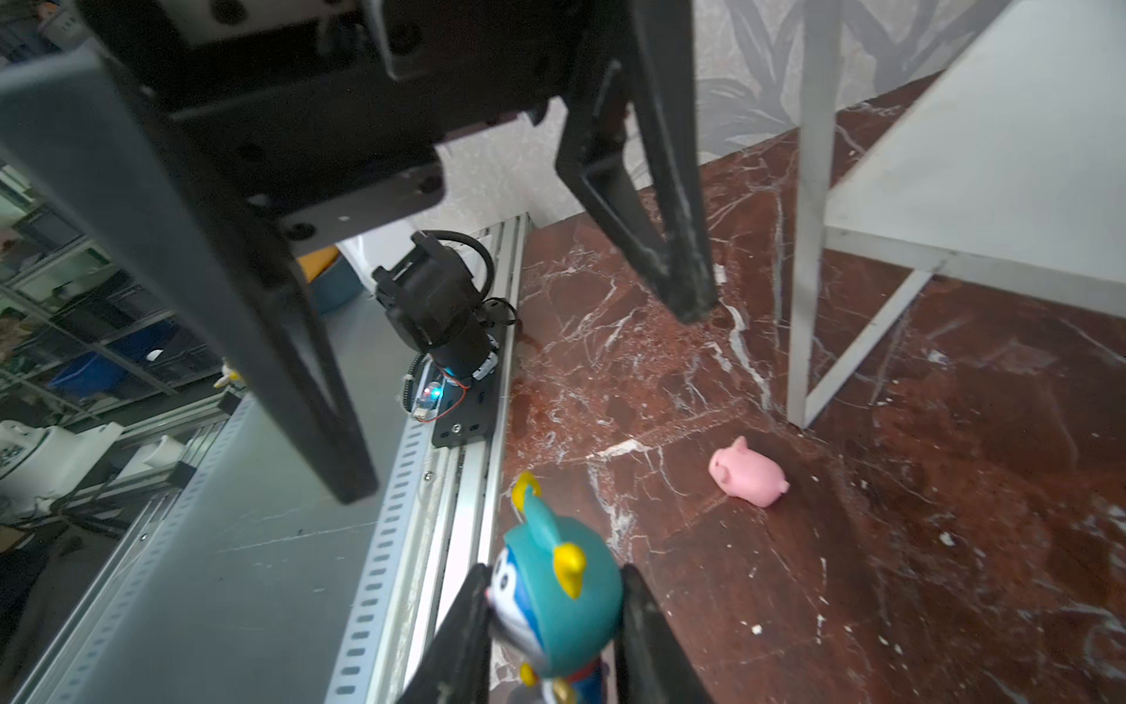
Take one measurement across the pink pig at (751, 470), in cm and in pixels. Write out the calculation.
Real size ≈ 3.2 cm
Edges: (731, 495), (763, 456)
Size in pixels = √((763 - 731)² + (495 - 456)²) = 50 px
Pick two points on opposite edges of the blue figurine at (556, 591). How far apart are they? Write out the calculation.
Real size ≈ 2.6 cm
Edges: (491, 579), (621, 604)
Size in pixels = √((621 - 491)² + (604 - 579)²) = 132 px
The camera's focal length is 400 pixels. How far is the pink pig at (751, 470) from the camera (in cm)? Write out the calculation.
Distance from the camera = focal length · real size / size in pixels = 400 · 3.2 / 50 = 25.6 cm
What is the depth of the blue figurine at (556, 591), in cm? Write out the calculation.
Distance from the camera = focal length · real size / size in pixels = 400 · 2.6 / 132 = 7.9 cm
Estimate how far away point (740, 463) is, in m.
0.265
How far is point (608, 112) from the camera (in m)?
0.113
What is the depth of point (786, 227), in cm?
42.0
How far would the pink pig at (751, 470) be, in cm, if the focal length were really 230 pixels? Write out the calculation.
Distance from the camera = focal length · real size / size in pixels = 230 · 3.2 / 50 = 14.7 cm
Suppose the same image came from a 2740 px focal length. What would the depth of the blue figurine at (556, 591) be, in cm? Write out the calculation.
Distance from the camera = focal length · real size / size in pixels = 2740 · 2.6 / 132 = 54.0 cm
